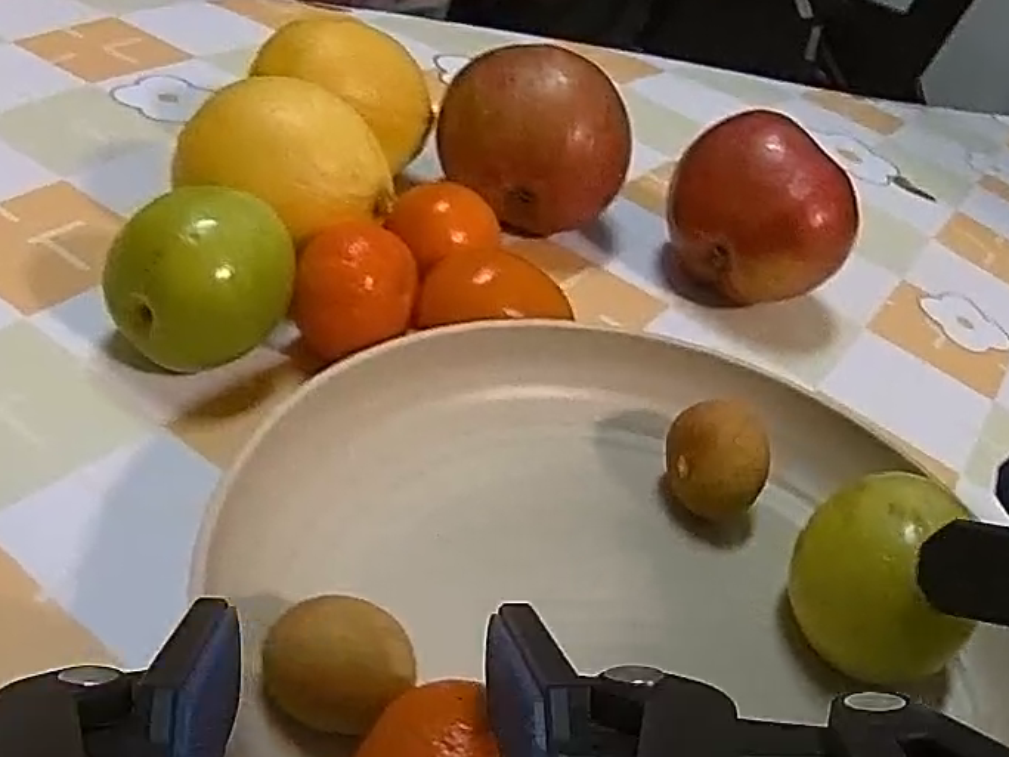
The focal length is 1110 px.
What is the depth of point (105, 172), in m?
0.361
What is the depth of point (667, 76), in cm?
54.2
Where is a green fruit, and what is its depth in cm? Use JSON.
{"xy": [859, 605], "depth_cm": 21.7}
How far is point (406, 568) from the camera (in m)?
0.236
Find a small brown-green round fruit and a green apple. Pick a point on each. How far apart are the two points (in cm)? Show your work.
Small brown-green round fruit: pixel (333, 658), depth: about 18.9 cm
Green apple: pixel (201, 271), depth: about 26.3 cm
Gap across the image: about 8.1 cm
Depth gap = 26.3 - 18.9 = 7.4 cm
Straight-line distance = sqrt(gap across the image^2 + depth gap^2) = sqrt(8.1^2 + 7.4^2) = 11.0 cm
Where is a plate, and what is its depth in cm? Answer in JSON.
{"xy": [439, 478], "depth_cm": 25.9}
